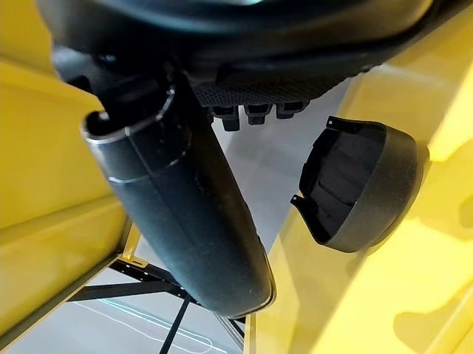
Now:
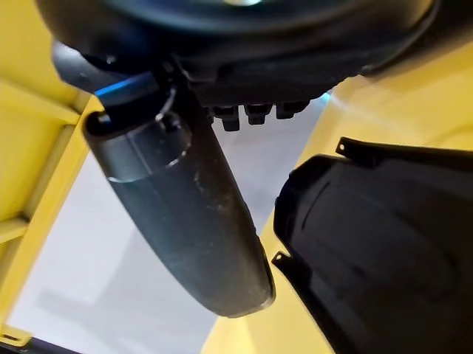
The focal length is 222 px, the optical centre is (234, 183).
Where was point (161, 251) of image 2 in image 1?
on the gripper
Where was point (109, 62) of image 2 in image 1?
on the gripper
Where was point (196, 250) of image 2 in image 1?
on the gripper
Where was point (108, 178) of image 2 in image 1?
on the gripper
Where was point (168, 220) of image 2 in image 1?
on the gripper
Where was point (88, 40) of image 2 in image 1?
on the gripper
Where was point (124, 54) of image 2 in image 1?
on the gripper
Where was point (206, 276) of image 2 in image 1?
on the gripper
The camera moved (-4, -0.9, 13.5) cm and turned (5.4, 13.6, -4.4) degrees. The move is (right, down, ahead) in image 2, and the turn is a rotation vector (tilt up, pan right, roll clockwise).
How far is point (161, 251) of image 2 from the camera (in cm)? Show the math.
Same point in image 1: it moves with the camera, so can't triangulate
Depth ≈ 7.1 cm
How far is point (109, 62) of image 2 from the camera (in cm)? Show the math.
Same point in image 1: it moves with the camera, so can't triangulate
Depth ≈ 5.0 cm
